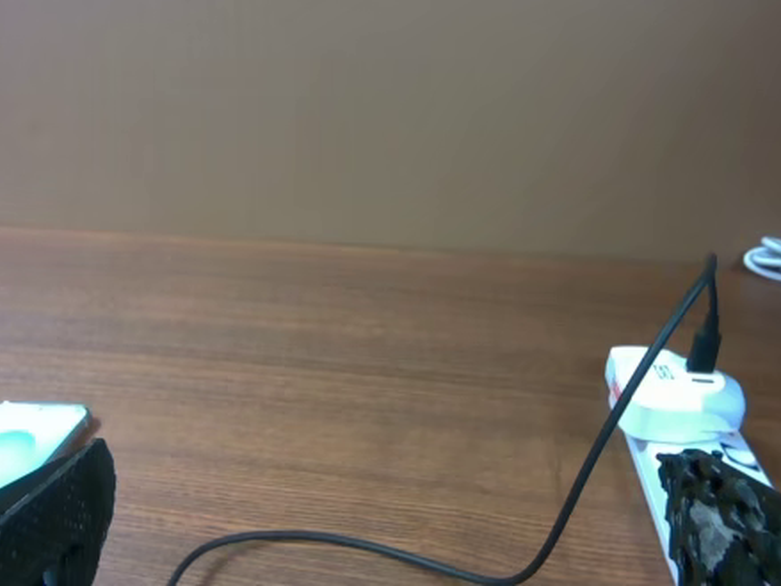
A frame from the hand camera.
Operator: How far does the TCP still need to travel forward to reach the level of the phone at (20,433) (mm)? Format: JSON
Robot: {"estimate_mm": 205}
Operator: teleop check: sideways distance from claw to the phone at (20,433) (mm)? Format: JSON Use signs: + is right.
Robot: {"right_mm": -232}
